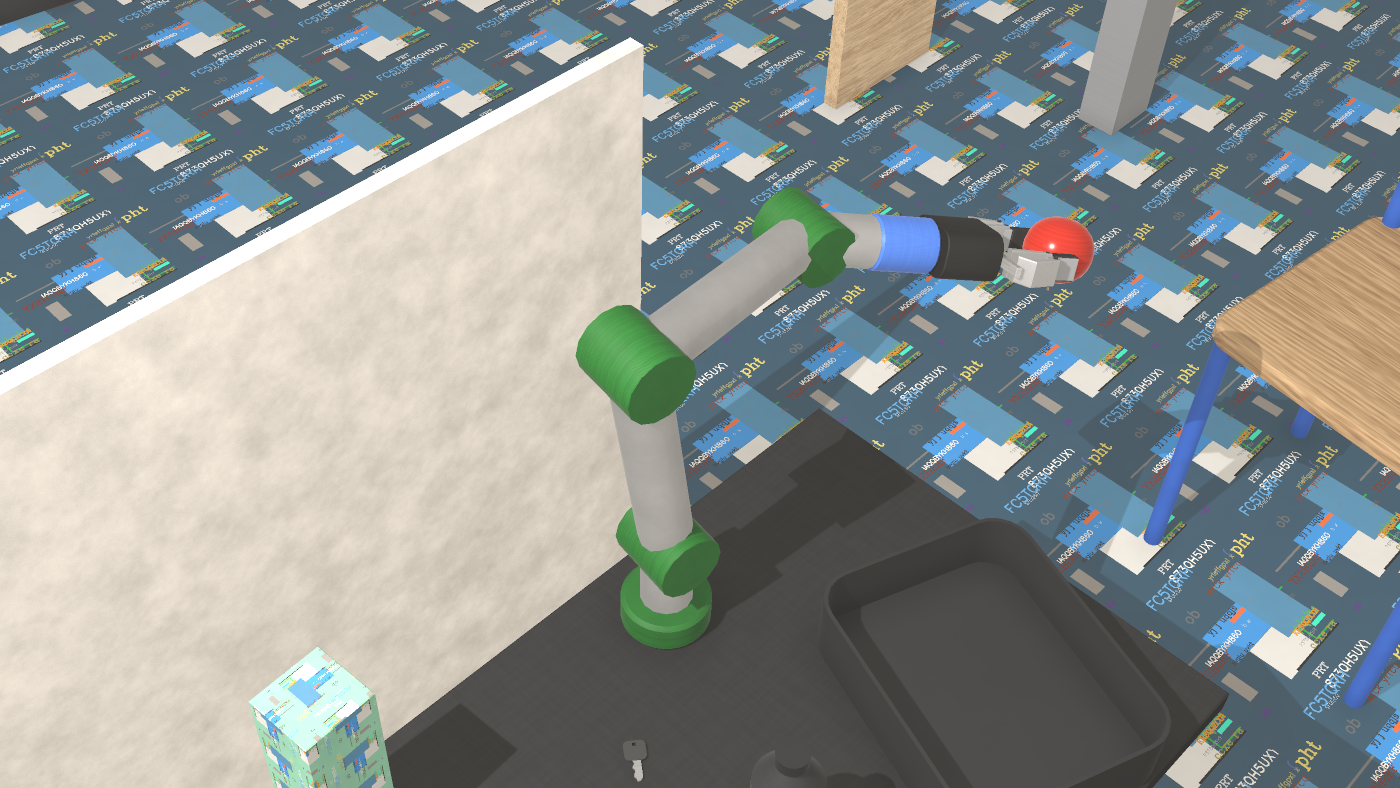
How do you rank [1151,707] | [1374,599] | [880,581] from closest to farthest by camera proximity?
[1151,707], [880,581], [1374,599]

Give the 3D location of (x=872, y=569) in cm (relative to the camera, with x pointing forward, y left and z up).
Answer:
(156.5, -16.7, -17.0)

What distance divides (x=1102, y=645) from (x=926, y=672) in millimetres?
167

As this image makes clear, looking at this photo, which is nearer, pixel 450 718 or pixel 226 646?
pixel 450 718

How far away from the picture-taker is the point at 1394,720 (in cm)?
234.3

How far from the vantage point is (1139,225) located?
3.104m

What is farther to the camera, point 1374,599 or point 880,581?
point 1374,599

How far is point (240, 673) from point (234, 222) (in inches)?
56.77

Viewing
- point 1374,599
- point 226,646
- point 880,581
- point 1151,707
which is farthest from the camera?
point 1374,599

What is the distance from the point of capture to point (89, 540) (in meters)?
1.492

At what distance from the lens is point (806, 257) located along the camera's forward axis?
4.913 feet

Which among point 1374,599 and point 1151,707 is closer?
point 1151,707

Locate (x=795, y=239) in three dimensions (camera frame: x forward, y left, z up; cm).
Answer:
(148.9, -8.8, 14.2)

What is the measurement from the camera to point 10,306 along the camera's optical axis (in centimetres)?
284.3

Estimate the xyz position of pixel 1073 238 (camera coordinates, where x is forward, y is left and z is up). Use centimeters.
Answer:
(161.0, -37.1, 15.5)

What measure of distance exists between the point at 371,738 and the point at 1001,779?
571 millimetres

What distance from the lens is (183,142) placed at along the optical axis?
3181 mm

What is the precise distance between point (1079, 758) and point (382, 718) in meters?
0.935

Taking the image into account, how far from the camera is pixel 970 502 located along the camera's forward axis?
2.604 metres

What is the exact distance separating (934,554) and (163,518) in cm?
74.8

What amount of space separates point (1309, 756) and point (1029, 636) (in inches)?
36.80

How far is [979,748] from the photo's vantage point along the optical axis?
1.496 meters

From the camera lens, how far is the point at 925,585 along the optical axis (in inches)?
63.99
